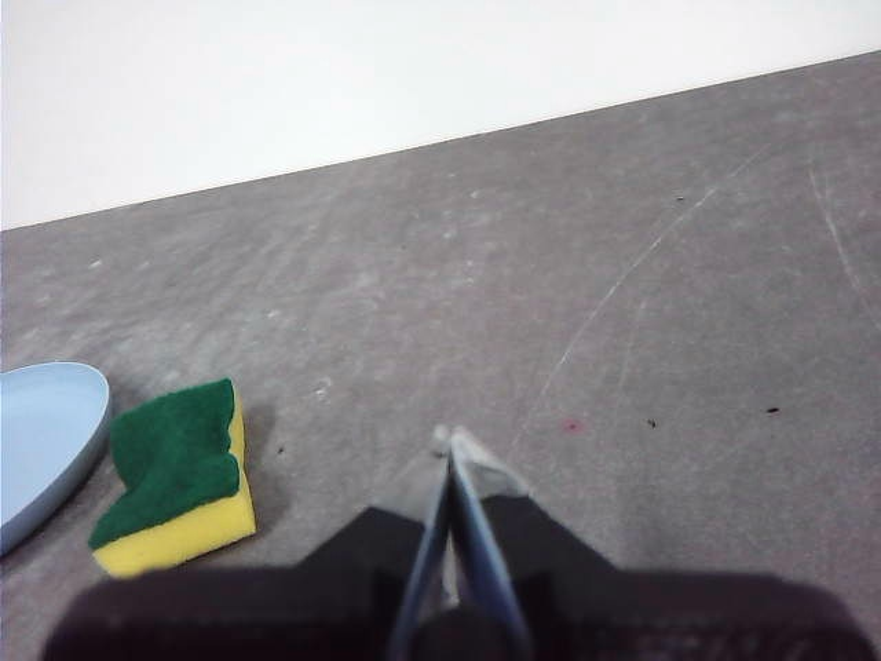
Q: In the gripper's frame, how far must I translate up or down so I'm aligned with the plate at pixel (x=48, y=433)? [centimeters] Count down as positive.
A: 13.5
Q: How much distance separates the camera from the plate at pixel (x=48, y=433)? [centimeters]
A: 40.0
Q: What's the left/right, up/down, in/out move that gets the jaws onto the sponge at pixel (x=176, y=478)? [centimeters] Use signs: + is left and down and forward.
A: [12.8, 9.8, 13.1]
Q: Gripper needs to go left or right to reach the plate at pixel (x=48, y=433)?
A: left
